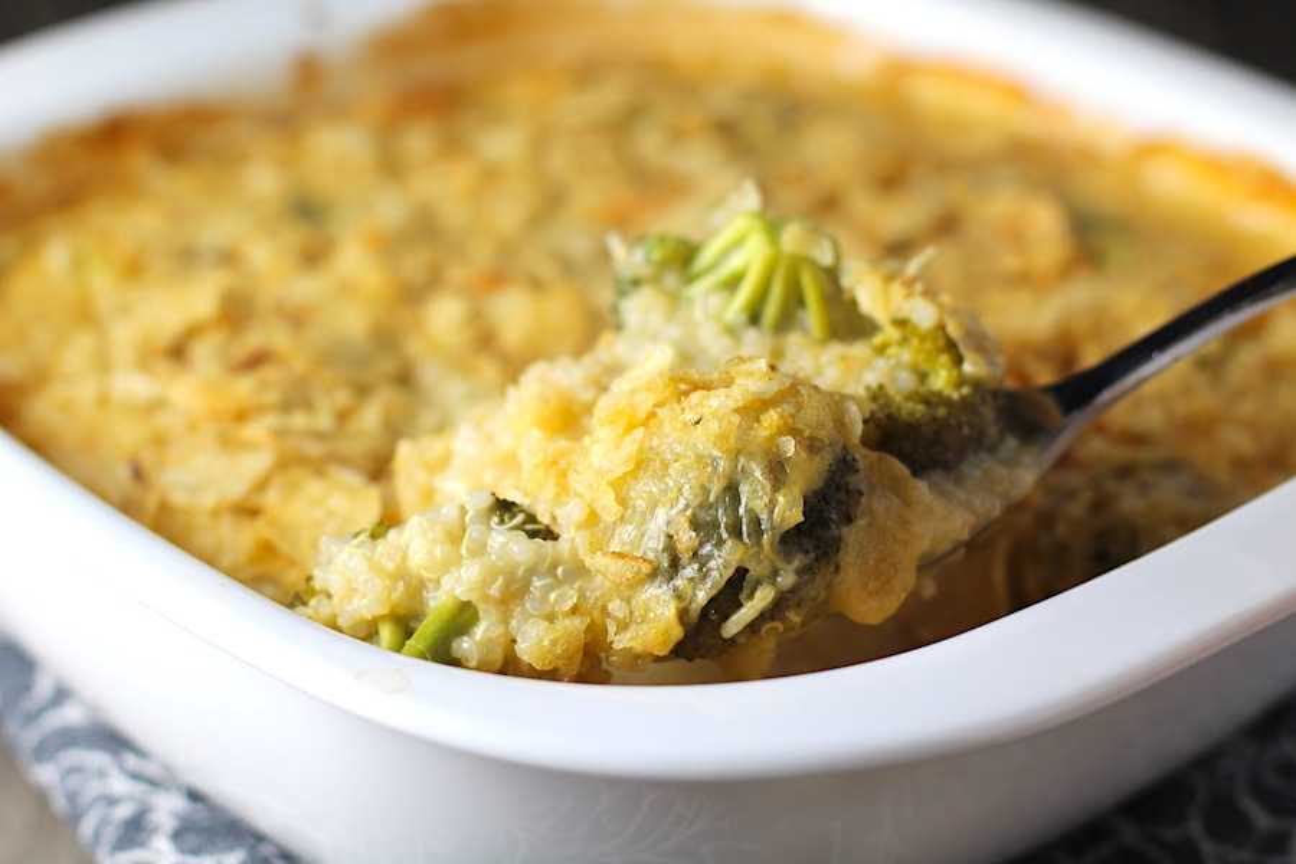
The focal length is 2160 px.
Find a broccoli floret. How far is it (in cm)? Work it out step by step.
Position in the image: (752, 274)
Opposite edges: (625, 251), (867, 323)
Span in the image = sqrt((867 - 625)**2 + (323 - 251)**2) = 252 px
Physical span ~ 3.5 cm
Depth = focal length * physical span / span in the image = 2160 * 3.5 / 252 = 30.0 cm
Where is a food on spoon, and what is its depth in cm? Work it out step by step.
Position in the image: (690, 467)
Opposite edges: (316, 617), (990, 346)
Span in the image = sqrt((990 - 316)**2 + (617 - 346)**2) = 726 px
Physical span ~ 8.8 cm
Depth = focal length * physical span / span in the image = 2160 * 8.8 / 726 = 26.2 cm
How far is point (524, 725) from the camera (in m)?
0.24
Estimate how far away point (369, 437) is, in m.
0.33
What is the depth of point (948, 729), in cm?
23.9
